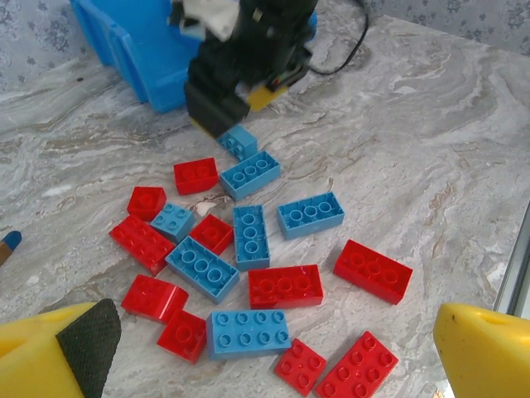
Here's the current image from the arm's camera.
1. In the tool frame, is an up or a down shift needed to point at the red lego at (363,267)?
down
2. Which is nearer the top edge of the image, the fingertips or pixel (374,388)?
the fingertips
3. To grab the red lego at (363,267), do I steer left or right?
right
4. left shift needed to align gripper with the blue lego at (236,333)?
yes
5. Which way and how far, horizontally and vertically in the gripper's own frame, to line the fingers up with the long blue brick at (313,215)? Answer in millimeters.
41 mm right, 86 mm down
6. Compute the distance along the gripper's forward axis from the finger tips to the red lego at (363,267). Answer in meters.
0.18 m
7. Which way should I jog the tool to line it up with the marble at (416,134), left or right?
right
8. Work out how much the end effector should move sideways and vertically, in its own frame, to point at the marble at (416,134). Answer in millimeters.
196 mm right, 39 mm down
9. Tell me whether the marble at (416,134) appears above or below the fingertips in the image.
above
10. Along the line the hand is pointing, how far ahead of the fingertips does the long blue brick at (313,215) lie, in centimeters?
23 cm
